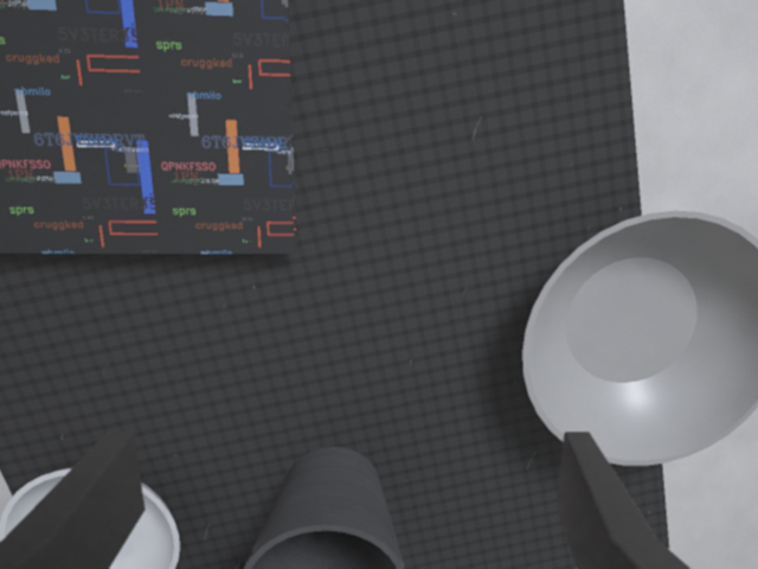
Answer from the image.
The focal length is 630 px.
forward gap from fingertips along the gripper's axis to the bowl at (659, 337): 0.225m
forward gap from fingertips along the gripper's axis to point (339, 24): 0.219m
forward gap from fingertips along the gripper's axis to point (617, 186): 0.227m
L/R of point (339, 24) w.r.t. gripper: left
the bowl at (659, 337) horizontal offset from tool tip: right: 0.147m
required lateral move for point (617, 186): right
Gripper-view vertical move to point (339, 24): up
